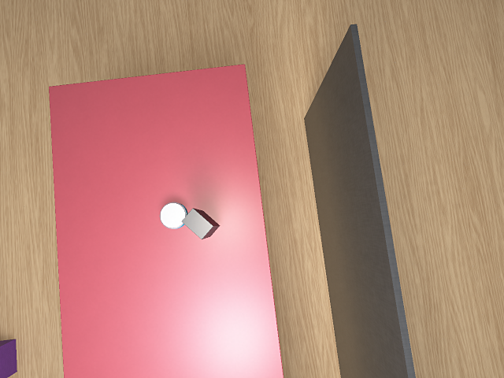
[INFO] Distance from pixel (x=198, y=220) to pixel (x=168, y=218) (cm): 18.5 cm
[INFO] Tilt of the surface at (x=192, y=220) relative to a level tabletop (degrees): 0 deg
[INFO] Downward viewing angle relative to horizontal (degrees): 84 deg
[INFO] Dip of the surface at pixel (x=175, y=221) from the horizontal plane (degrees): 0 deg
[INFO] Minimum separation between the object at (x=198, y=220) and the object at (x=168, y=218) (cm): 1.9 cm
